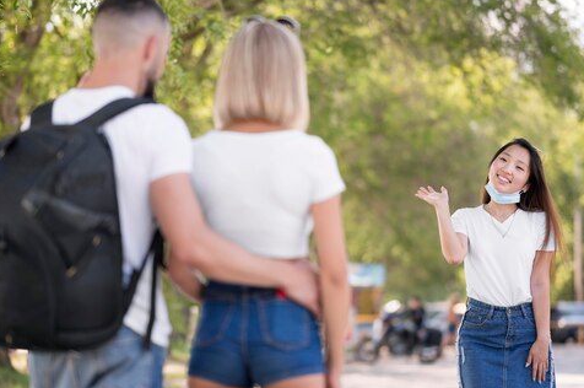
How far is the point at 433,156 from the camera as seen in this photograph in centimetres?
6038

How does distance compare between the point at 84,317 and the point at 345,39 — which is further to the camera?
the point at 345,39

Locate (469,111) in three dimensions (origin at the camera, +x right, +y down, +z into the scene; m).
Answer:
(4.22, -1.97, 54.93)

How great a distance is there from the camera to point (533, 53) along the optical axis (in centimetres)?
3292

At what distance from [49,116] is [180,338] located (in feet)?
145

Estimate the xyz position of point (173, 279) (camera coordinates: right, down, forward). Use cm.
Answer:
(-32, 23, 621)

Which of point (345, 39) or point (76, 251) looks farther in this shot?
point (345, 39)

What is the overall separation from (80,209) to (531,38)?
27624 mm

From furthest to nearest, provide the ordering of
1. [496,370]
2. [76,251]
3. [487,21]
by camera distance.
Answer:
[487,21], [496,370], [76,251]

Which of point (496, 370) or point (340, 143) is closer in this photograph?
point (496, 370)

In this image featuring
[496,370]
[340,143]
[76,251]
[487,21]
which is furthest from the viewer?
[340,143]

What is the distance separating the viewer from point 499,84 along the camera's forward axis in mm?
36705

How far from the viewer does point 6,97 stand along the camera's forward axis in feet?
93.6

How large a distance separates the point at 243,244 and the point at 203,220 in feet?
0.89

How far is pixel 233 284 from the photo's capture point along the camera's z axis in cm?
600

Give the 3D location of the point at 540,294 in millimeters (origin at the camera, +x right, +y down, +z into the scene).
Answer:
(1131, 455, 10506)

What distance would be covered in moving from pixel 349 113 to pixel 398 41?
13.4 metres

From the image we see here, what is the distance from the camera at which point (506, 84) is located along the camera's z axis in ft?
122

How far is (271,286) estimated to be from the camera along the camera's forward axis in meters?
5.97

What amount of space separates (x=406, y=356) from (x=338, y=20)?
26.2m

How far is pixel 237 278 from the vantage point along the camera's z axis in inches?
233

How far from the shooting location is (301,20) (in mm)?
33589

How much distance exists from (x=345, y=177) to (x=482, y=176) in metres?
6.54
